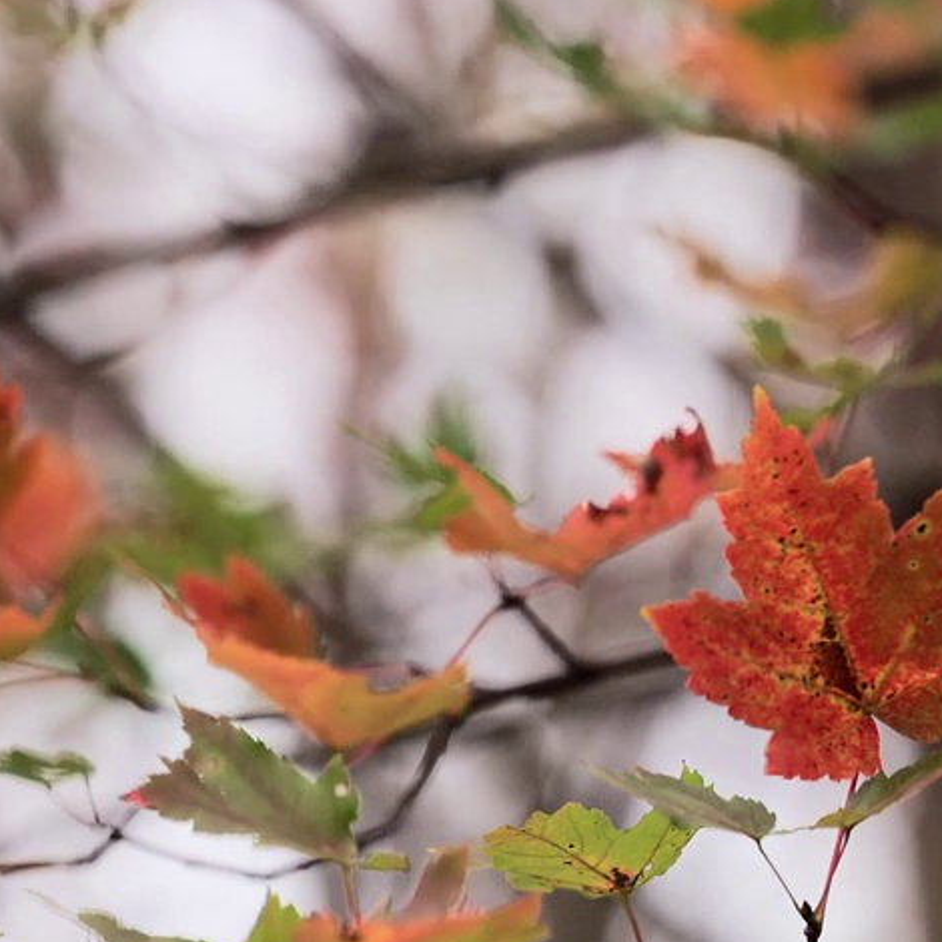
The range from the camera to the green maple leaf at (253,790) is 331 mm.
